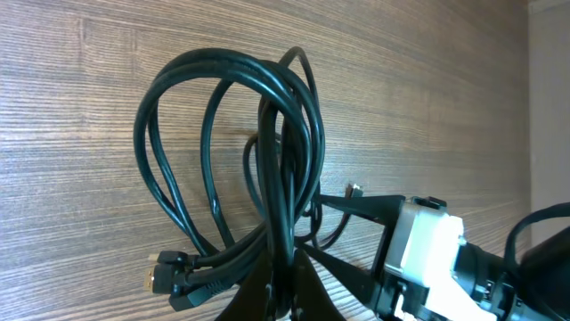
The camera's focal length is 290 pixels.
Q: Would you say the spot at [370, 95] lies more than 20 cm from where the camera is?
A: yes
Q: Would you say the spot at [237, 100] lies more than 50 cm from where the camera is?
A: no
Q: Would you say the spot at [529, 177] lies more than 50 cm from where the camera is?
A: yes
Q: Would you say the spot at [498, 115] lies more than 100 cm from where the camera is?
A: no
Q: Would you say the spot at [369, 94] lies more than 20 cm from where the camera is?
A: yes
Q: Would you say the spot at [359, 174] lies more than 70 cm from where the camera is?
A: no
